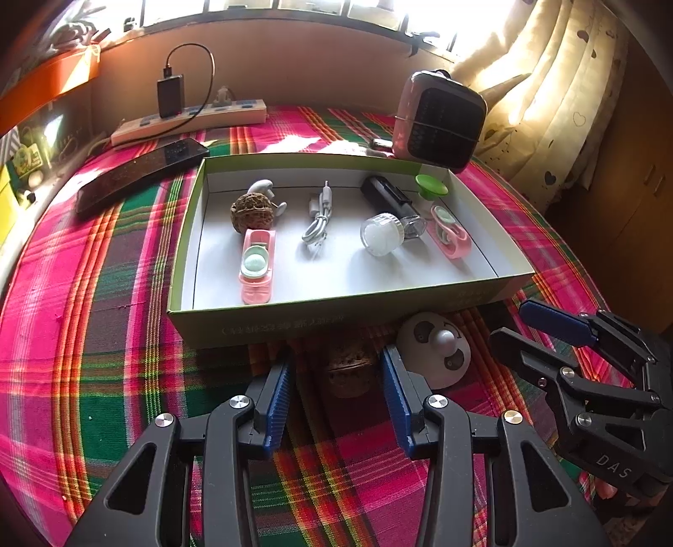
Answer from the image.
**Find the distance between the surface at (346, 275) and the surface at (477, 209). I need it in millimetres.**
Approximately 150mm

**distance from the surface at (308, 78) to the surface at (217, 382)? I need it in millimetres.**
Approximately 551mm

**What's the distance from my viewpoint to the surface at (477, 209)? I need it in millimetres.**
Approximately 213mm

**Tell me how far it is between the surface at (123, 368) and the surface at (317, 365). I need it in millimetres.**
Approximately 110mm

